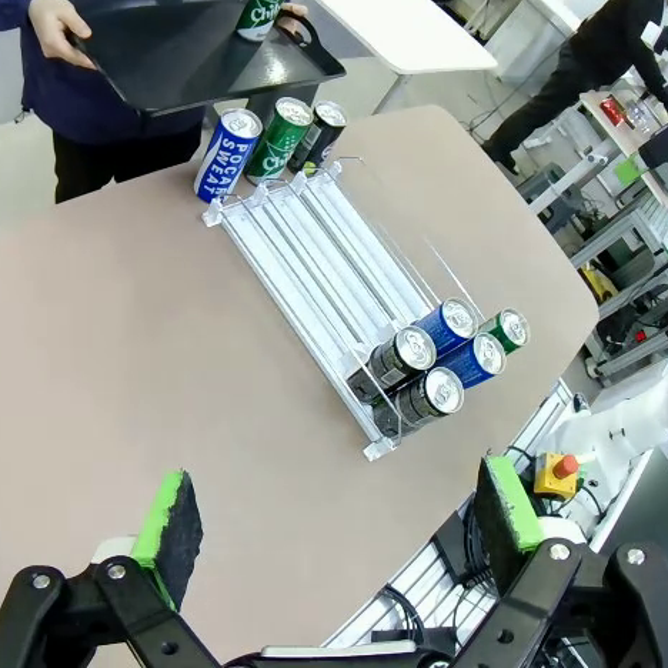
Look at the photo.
(1) How wide does the hand have to open to take the blue can near <239, 129>? Use a full sentence.
Solution: The real width of the blue can near <239, 129> is roughly 5.0 centimetres.
